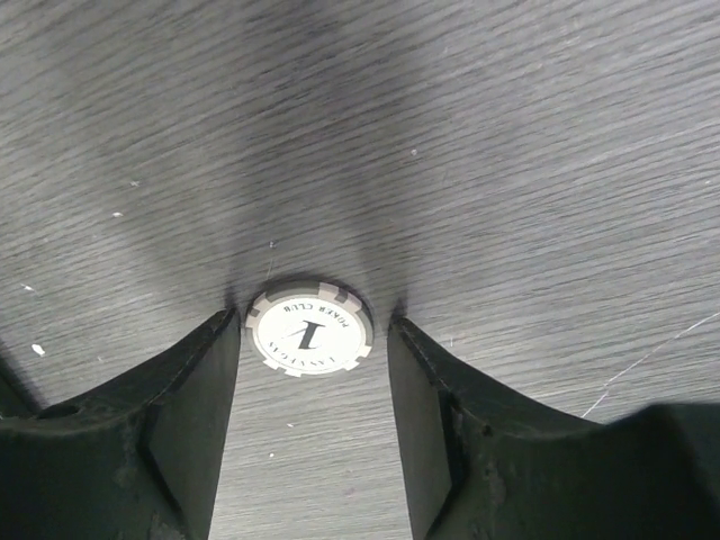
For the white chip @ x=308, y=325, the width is 1.5 inches.
